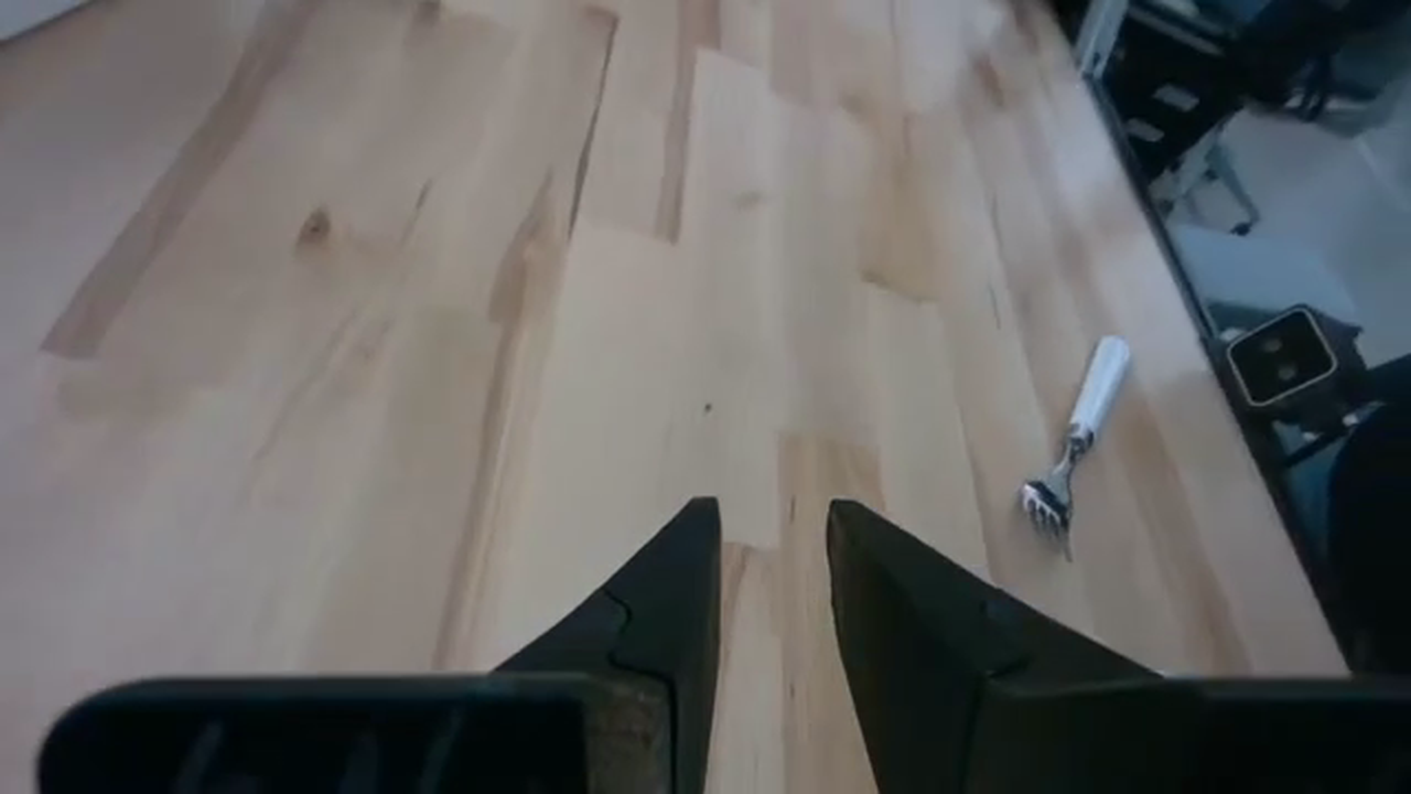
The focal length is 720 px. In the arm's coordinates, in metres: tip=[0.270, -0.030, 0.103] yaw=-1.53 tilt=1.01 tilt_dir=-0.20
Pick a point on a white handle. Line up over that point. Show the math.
White handle: pixel (1110, 365)
Where the gripper would land: (605, 693)
Gap right in the image ≈ 0.243 m
Gap up in the image ≈ 0.175 m
Image right, in the arm's axes = (cos(yaw), sin(yaw)) = (cos(-1.53), sin(-1.53)) = (0.041, -0.999)
Image up, in the arm's axes = (-sin(yaw), cos(yaw)) = (0.999, 0.041)
Move = gap right × image right + gap up × image up = 0.243 × (0.041, -0.999) + 0.175 × (0.999, 0.041) = (0.185, -0.236) m
Target = tip + move = (0.270, -0.030) + (0.185, -0.236) = (0.455, -0.266) m
Distance to move = √(0.185² + (-0.236)²) = 0.300 m
Lined up before moving (within 0.02 m)? 0.300 ≥ 0.02, so no
